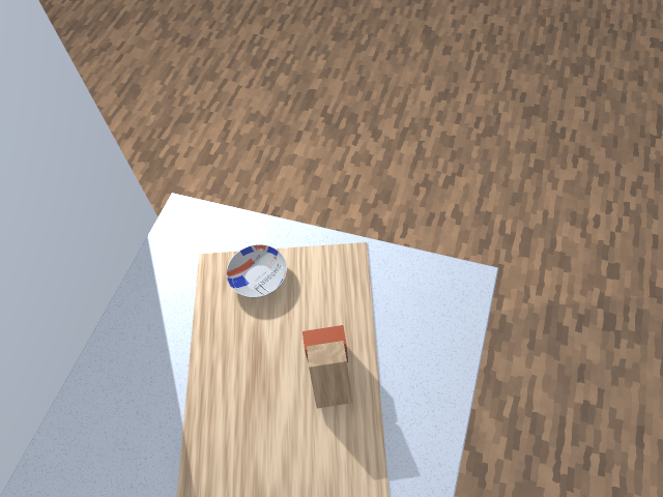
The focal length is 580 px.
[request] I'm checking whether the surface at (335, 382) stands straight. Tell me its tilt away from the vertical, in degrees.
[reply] 23 deg
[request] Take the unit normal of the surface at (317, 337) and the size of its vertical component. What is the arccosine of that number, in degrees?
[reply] 0 deg
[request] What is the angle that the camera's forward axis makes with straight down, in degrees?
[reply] 32 deg
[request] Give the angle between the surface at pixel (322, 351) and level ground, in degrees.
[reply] 23 deg
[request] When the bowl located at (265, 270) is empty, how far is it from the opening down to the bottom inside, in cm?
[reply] 2.8 cm
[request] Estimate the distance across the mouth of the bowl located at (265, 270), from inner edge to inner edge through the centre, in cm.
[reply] 10.5 cm
